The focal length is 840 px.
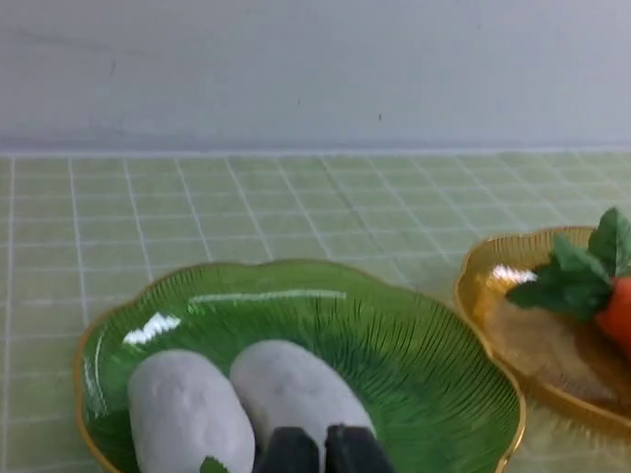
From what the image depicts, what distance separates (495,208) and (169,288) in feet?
1.22

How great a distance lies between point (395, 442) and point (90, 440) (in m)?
0.17

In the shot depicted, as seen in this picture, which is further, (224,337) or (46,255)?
(46,255)

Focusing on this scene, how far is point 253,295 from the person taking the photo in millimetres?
548

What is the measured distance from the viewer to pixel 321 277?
56.6 cm

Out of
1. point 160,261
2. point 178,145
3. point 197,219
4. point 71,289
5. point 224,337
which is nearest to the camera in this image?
point 224,337

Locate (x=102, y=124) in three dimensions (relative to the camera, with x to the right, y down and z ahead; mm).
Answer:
(-200, -106, 794)

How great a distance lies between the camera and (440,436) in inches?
18.88

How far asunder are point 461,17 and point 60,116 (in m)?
0.39

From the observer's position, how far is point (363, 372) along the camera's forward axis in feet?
1.73

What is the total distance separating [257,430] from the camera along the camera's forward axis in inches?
16.68

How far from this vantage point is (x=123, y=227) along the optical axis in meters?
0.66

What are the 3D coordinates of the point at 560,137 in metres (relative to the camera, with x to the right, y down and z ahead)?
(0.270, -0.108, 0.937)

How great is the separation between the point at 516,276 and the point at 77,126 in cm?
43.0

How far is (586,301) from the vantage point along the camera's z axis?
1.723ft

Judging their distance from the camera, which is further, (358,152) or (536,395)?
(358,152)

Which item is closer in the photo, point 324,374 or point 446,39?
point 324,374

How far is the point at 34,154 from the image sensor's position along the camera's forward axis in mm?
759

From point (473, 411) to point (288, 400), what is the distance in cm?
12.7

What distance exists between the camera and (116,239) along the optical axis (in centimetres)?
64.7

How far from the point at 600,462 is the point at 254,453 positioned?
8.37 inches

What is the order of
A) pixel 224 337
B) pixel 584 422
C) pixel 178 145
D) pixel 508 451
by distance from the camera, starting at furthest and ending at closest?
pixel 178 145, pixel 224 337, pixel 584 422, pixel 508 451

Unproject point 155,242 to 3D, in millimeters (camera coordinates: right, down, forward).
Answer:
(-124, 4, 649)
